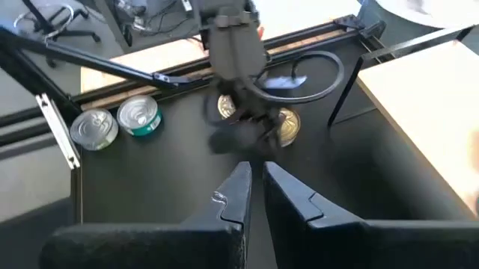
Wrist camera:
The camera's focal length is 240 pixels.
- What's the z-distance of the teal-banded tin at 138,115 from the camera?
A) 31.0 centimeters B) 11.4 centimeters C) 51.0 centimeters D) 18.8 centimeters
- C)
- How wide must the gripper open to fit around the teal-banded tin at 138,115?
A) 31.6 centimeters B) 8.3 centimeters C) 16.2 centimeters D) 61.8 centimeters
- B)
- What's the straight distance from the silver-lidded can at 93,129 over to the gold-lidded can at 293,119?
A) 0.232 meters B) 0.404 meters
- B)
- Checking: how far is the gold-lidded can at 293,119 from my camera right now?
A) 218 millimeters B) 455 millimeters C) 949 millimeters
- B)
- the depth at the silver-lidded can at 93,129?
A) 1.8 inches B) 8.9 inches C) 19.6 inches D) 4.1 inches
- C)
